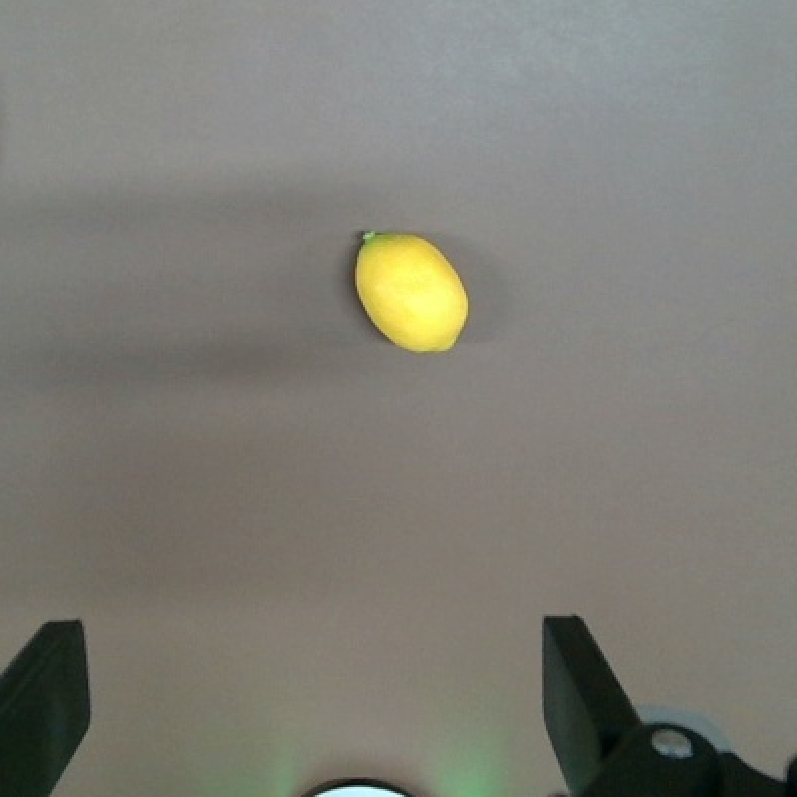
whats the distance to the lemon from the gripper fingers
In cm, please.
33.5
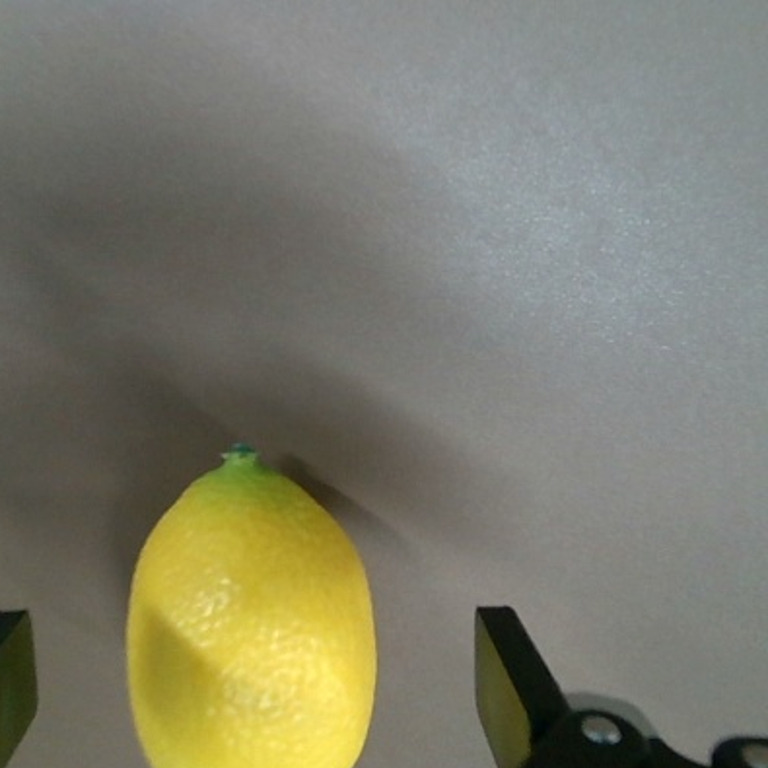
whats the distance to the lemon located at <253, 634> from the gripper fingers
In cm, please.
0.6
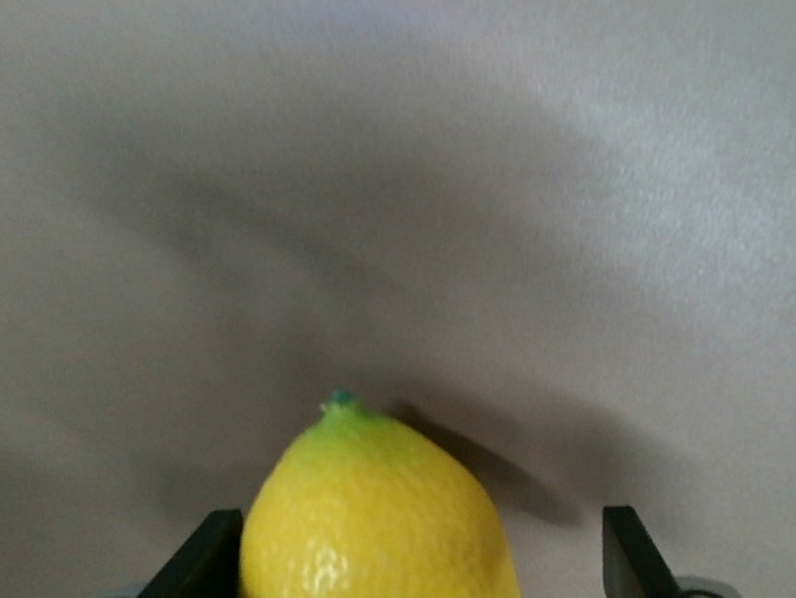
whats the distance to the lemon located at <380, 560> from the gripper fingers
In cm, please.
5.3
